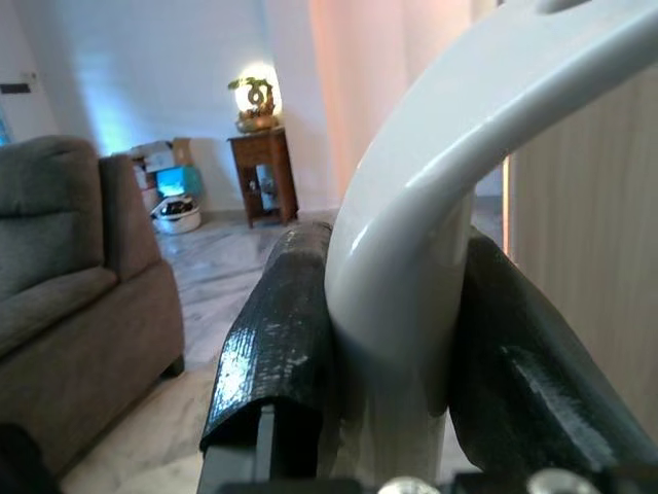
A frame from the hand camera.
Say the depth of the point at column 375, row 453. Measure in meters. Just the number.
0.075
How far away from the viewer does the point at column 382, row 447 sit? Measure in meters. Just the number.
0.074
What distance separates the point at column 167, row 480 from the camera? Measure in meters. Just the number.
1.113
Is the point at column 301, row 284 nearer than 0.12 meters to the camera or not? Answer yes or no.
Yes.
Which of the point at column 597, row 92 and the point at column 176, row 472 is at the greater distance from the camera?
point at column 176, row 472
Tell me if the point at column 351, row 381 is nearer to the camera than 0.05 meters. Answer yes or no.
No.
